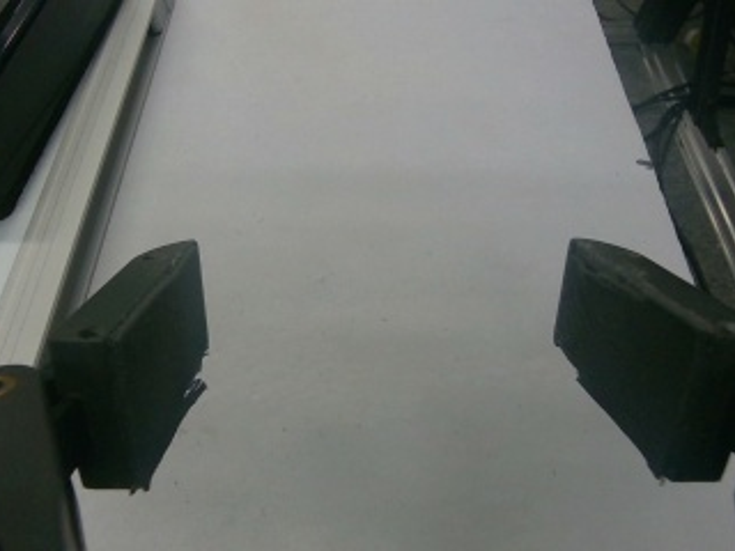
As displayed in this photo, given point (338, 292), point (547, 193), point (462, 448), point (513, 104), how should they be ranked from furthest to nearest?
point (513, 104) → point (547, 193) → point (338, 292) → point (462, 448)

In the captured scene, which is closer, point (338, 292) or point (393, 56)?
point (338, 292)

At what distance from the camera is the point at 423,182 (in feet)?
0.555

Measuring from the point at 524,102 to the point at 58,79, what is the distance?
0.167 metres

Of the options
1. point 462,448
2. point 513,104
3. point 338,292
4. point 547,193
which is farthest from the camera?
point 513,104

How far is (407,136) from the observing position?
18.0cm

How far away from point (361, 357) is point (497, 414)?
38 millimetres

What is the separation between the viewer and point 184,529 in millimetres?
114

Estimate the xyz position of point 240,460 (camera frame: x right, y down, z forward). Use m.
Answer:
(-0.032, 0.046, 0.122)

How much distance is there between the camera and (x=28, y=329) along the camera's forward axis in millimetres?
129

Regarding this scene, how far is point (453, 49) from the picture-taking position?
0.205 metres

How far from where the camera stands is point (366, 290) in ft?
0.485

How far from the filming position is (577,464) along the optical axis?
12.4cm

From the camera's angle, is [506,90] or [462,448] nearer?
[462,448]

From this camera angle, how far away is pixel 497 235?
159 mm

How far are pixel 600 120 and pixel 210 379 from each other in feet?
0.534

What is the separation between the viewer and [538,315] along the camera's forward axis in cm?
14.5

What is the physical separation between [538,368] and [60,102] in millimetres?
177

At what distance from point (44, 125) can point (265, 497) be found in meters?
0.139

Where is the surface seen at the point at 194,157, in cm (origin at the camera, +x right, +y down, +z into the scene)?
(-6.1, -4.2, 17.3)

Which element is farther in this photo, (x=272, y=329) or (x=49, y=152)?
(x=49, y=152)

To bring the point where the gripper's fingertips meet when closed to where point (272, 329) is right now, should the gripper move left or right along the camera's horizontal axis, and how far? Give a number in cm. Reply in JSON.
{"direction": "left", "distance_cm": 3.1}

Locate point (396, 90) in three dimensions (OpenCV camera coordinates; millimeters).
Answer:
(11, -71, 192)

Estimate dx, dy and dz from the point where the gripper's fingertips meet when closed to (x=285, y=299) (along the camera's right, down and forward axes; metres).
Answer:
(-0.028, 0.001, 0.033)

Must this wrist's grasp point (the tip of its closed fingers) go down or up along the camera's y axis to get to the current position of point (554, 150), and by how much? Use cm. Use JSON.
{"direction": "up", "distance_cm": 5.1}

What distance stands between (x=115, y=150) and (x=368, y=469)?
5.37 inches

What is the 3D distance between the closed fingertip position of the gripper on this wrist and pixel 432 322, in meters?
0.034
